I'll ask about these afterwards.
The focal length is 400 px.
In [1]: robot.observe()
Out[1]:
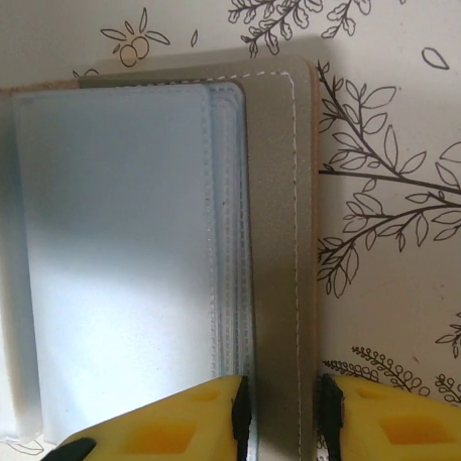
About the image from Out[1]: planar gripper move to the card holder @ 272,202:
0.3 cm to the left and 4.5 cm up
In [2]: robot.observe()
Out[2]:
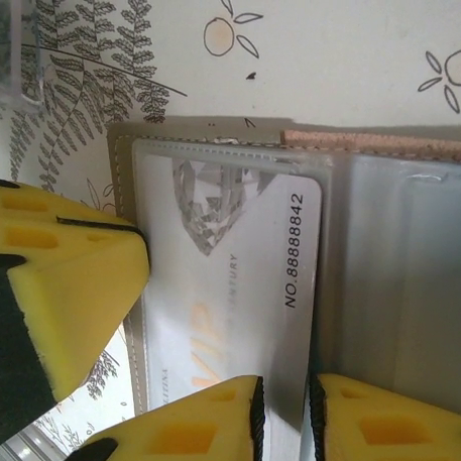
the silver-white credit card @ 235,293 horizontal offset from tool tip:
1.3 cm to the left
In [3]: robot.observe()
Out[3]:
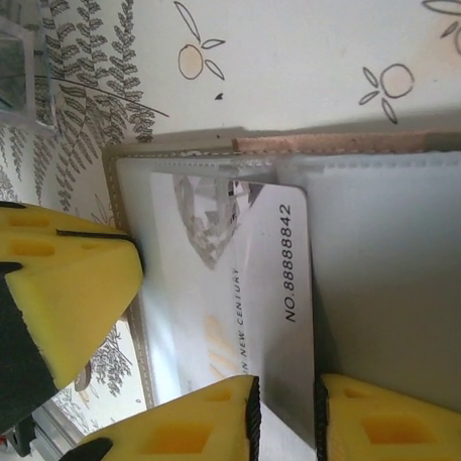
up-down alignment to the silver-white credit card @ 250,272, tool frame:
2.7 cm up
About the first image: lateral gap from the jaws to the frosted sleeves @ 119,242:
3.9 cm to the left
